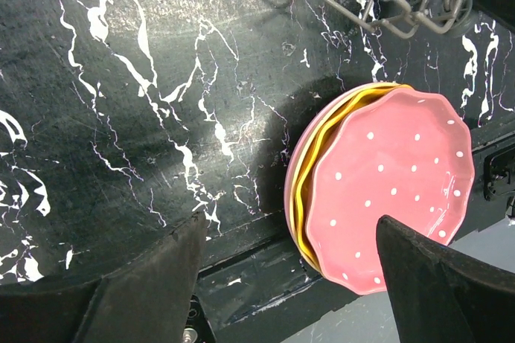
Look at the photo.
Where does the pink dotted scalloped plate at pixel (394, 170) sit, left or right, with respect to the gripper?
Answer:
I'm going with right.
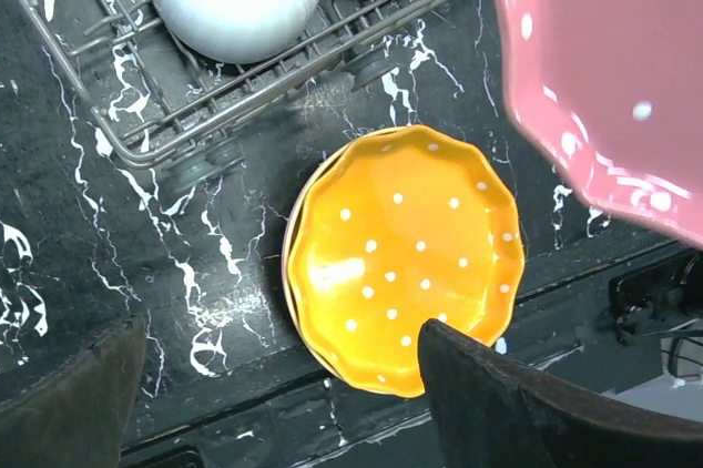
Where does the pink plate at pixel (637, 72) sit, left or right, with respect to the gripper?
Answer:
I'm going with right.
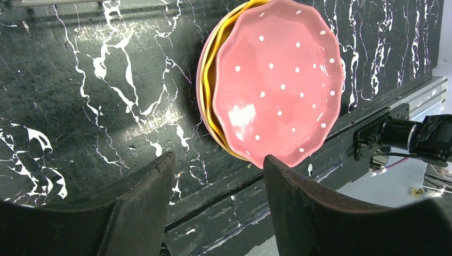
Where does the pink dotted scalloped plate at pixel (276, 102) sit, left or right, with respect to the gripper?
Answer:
I'm going with right.
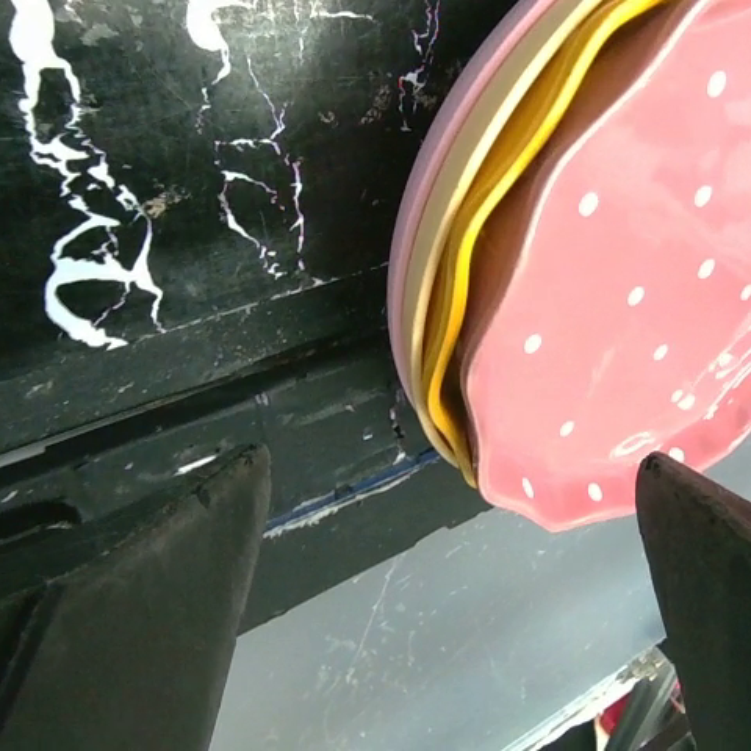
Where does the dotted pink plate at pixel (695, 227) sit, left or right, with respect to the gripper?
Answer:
I'm going with right.
